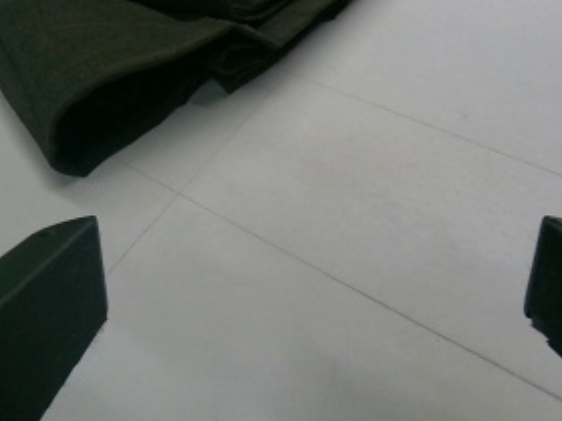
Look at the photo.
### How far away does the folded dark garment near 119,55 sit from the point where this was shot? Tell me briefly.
Around 18.1 cm.

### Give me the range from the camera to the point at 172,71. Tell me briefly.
Approximately 21.5 cm.

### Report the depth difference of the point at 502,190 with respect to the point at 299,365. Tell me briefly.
3.6 cm behind.

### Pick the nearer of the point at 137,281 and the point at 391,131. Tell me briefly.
The point at 137,281, it seems.

